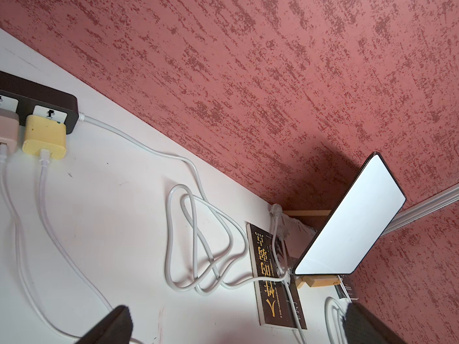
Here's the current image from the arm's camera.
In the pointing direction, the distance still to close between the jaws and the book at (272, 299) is 0.25 m.
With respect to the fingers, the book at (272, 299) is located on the right.
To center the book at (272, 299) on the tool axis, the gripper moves 0.07 m to the right and 0.31 m down.
